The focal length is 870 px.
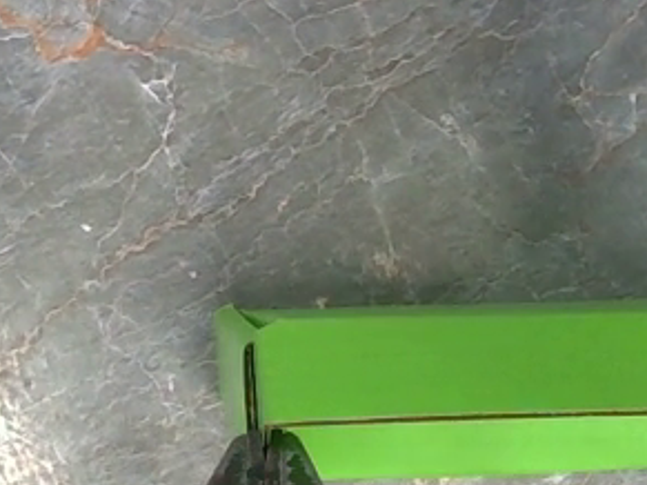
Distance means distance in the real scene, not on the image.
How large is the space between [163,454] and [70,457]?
0.024 metres

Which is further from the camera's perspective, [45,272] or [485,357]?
[45,272]

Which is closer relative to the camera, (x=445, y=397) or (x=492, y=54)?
(x=445, y=397)

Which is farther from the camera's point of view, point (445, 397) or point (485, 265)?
point (485, 265)

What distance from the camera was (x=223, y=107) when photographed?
0.738 feet

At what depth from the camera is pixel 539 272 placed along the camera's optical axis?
0.239 m

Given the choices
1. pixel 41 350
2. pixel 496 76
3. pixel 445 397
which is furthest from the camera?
pixel 496 76

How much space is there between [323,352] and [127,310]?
94 mm

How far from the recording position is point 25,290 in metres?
0.216

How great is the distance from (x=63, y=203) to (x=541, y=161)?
0.411 feet

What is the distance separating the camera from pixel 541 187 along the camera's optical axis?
23.9cm

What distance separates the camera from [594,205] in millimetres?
241

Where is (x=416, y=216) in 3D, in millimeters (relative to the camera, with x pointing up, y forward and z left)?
(6, 233, -24)

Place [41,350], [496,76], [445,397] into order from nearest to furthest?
[445,397]
[41,350]
[496,76]

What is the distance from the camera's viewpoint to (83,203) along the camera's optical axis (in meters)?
0.219

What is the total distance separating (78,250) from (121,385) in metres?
0.036

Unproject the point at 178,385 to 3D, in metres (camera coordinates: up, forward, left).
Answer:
(-0.037, 0.222, 0.038)

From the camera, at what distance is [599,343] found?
14.9 cm

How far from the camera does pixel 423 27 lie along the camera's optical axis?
234mm

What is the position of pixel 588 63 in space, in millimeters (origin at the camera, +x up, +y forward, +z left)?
(47, 241, -70)

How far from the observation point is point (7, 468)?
0.705 feet

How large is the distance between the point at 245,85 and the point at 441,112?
0.051 meters
